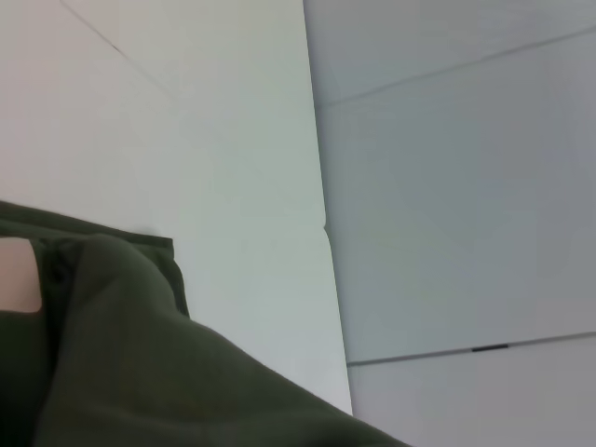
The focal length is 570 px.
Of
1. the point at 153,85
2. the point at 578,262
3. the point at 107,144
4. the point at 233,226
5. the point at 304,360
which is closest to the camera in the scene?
the point at 107,144

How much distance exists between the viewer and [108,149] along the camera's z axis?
33.6cm

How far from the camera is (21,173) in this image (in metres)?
0.27

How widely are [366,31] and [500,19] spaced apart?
18.6 cm

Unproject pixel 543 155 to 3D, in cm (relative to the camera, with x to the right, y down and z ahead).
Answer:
(31.3, -9.0, 71.2)

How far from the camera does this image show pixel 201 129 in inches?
18.21

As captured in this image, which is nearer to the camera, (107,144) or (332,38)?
(107,144)

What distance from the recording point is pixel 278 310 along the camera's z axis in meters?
0.55

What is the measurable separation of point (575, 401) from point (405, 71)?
476 millimetres

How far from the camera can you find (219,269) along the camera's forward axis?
44.0 centimetres

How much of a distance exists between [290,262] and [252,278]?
0.11 metres

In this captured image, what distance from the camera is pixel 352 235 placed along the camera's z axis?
0.78m

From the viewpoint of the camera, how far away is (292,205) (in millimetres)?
656

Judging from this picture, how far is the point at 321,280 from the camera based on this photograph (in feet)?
2.32

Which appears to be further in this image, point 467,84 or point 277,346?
point 467,84

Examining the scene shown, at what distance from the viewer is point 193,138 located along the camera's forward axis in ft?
1.46

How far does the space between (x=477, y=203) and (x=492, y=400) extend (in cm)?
24.1

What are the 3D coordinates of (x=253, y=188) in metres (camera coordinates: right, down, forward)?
(-0.037, -0.038, 0.547)

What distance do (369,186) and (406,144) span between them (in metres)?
0.08

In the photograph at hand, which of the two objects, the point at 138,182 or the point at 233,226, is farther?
the point at 233,226

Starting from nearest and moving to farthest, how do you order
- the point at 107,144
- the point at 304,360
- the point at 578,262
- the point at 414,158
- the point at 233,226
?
the point at 107,144 → the point at 233,226 → the point at 304,360 → the point at 578,262 → the point at 414,158

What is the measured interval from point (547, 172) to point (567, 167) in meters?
0.02

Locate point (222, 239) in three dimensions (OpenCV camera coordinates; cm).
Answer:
(-5.6, 1.0, 45.6)
